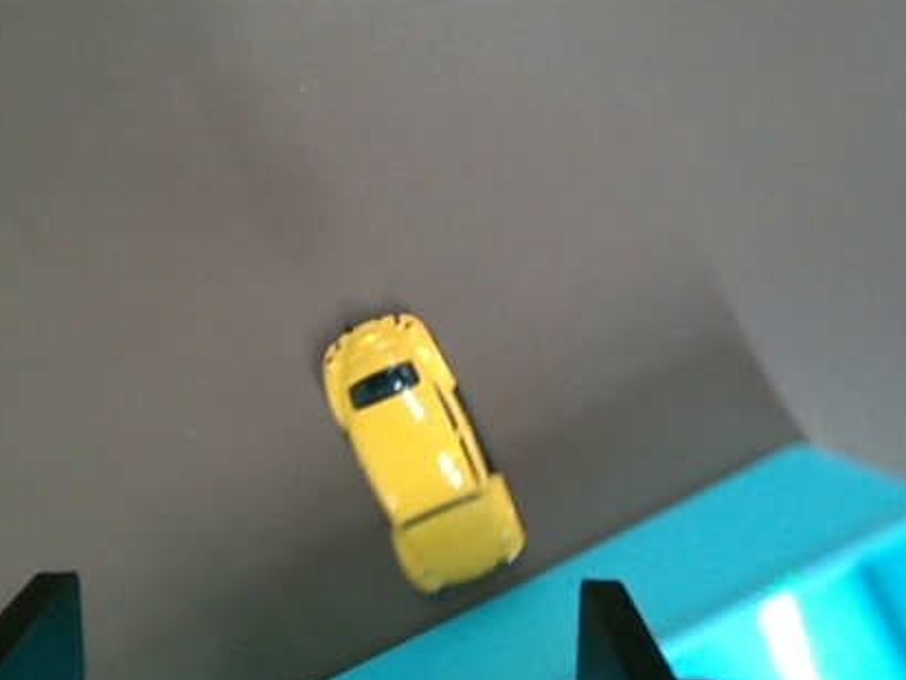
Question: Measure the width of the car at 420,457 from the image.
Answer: About 4.5 cm.

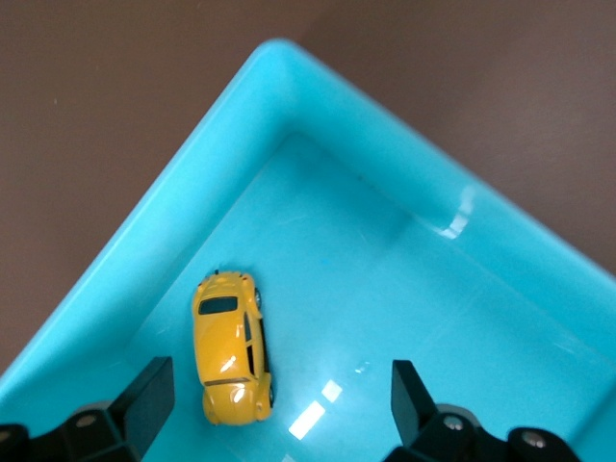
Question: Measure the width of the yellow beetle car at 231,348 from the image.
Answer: About 4.8 cm.

